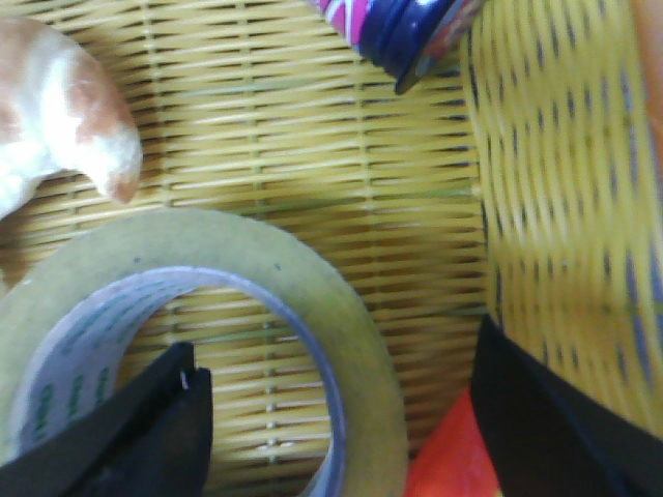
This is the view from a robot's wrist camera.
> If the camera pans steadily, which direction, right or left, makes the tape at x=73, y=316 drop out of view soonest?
right
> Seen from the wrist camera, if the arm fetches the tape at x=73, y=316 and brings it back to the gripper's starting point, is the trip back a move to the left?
no
